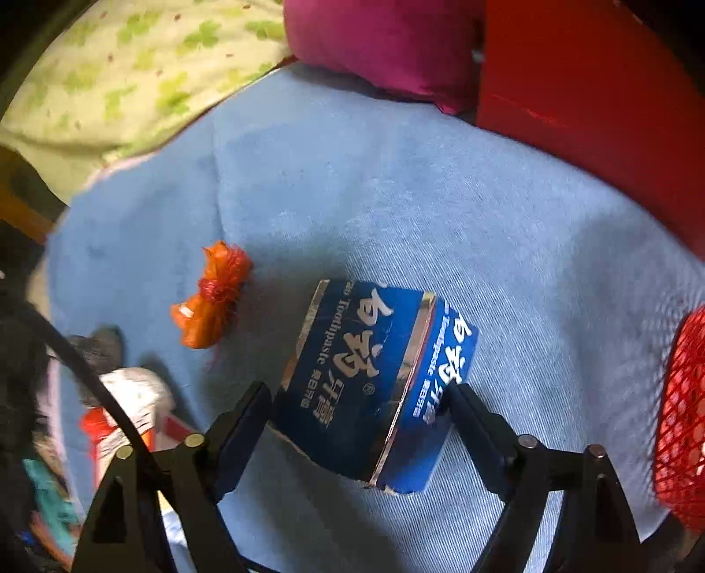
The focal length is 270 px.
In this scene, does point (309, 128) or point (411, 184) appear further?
point (309, 128)

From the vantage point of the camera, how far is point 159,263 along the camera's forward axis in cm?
17.2

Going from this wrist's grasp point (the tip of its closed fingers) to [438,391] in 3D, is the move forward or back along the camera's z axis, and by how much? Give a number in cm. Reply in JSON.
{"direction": "back", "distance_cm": 3.5}

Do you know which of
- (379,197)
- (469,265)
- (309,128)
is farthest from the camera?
(309,128)

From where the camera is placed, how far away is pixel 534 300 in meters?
0.10

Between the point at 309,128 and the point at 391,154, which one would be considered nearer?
the point at 391,154

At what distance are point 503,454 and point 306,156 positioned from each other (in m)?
0.20

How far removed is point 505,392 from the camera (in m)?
0.10

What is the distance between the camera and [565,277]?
0.10 metres

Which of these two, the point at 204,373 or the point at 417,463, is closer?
the point at 417,463

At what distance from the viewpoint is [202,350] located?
0.14m

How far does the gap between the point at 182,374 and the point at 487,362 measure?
16.3 centimetres

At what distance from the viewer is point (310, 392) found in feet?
0.34

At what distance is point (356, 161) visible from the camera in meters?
0.15

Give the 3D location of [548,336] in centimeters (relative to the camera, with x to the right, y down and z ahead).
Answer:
(8.5, 1.2, 9.7)

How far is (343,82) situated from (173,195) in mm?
200

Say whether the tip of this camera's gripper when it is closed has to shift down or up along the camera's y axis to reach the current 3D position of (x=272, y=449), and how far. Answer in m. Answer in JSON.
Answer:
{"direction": "down", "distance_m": 0.029}

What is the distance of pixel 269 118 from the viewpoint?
0.657ft

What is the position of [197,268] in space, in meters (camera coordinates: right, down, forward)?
(-0.106, -0.028, 0.155)

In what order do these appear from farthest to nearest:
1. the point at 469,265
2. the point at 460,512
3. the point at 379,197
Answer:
1. the point at 379,197
2. the point at 469,265
3. the point at 460,512

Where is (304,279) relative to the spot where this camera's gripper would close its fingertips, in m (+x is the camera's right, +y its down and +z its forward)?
(-0.027, -0.052, 0.002)

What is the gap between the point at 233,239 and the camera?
15.3cm

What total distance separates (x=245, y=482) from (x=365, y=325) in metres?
0.10

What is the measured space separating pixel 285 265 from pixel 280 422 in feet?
0.26

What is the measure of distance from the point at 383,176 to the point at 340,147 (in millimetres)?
45

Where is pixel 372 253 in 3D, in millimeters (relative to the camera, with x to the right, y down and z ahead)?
(7, -27, 127)

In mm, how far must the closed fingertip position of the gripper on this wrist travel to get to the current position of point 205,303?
93
